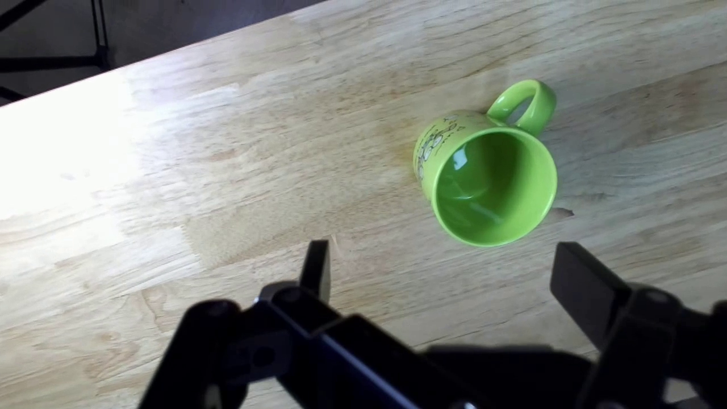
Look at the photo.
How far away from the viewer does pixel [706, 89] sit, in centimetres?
36.0 cm.
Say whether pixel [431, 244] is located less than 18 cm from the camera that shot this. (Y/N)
N.
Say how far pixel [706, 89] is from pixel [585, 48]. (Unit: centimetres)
11.8 cm.
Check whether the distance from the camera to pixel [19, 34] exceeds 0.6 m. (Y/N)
Y.
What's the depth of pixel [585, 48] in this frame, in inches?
13.6 in.
